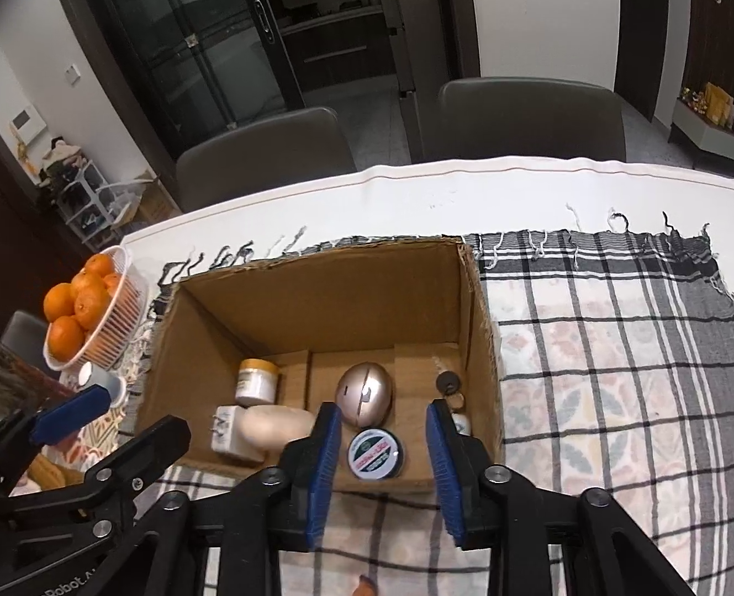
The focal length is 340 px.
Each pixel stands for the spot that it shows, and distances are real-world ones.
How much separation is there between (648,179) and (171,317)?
2.331 feet

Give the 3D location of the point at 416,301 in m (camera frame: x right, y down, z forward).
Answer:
(0.040, 0.003, 0.273)

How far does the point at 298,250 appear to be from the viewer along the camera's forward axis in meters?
0.473

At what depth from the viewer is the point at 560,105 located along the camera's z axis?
1.555 ft

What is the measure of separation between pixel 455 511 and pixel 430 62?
5.248 ft

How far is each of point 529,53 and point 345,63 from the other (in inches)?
89.49

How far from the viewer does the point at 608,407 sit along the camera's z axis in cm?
25.5

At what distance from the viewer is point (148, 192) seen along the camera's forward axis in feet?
4.692

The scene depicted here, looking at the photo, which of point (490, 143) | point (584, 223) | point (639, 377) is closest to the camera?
point (639, 377)

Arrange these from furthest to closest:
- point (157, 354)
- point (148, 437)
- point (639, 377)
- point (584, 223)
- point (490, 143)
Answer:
point (490, 143), point (584, 223), point (639, 377), point (157, 354), point (148, 437)

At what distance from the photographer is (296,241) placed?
0.487 metres

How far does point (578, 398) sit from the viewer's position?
0.270 m

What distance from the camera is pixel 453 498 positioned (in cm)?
7.3

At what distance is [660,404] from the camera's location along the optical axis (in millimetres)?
236

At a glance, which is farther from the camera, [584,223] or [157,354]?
[584,223]

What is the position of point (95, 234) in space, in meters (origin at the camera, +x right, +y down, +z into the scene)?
(-1.494, -0.381, 1.414)

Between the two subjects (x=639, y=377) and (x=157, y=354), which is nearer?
(x=157, y=354)

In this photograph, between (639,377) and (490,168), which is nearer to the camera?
(639,377)

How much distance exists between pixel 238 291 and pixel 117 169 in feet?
5.908

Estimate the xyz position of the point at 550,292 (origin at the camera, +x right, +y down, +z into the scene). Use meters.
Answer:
(0.205, -0.009, 0.343)

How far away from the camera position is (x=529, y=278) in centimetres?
36.0

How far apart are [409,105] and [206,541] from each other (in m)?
1.714

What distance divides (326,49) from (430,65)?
193.4 centimetres
